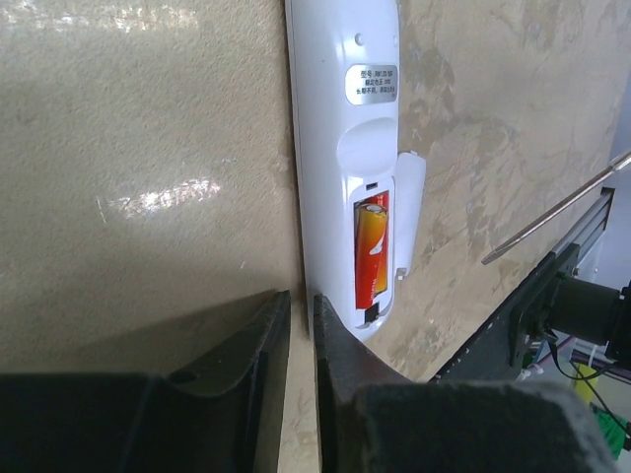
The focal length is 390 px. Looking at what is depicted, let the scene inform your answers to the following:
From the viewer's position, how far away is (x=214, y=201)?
0.120 m

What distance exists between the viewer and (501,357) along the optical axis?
37.7cm

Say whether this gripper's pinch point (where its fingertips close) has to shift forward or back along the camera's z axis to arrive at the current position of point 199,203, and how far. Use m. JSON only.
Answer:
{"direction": "back", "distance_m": 0.032}

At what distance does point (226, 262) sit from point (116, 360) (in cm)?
4.3

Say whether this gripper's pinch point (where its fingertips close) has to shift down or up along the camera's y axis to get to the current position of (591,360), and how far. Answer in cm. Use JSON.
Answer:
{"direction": "down", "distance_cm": 18.7}

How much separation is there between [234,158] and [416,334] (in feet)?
0.573

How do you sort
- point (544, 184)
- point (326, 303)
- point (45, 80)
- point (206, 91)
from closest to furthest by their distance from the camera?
point (45, 80) < point (206, 91) < point (326, 303) < point (544, 184)

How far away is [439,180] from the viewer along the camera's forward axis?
217 mm

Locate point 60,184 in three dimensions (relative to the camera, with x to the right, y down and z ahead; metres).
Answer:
(-0.062, -0.013, 0.090)

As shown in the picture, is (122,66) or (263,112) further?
(263,112)

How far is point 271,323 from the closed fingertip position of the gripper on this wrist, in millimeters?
39

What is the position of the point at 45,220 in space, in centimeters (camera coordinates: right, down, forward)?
(-6.5, -0.5, 9.0)

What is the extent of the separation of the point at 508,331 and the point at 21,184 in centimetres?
39.8

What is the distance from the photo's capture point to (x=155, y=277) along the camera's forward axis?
0.113 metres

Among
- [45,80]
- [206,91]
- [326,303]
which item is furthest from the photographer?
[326,303]

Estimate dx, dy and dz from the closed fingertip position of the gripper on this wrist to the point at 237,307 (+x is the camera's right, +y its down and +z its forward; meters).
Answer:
(-0.022, 0.000, -0.011)

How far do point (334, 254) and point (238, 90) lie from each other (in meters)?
0.065

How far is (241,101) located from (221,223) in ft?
0.126

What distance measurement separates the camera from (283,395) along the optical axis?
12.7cm

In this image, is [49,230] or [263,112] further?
[263,112]

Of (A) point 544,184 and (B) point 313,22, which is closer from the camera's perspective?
(B) point 313,22

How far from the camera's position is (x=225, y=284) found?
0.429 ft

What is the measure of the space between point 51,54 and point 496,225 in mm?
291

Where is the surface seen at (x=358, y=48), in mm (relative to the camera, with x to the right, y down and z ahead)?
(11, -60, 120)

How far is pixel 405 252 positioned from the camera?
19.7 centimetres

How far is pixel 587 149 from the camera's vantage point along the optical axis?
0.447 m

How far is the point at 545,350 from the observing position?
46.7 cm
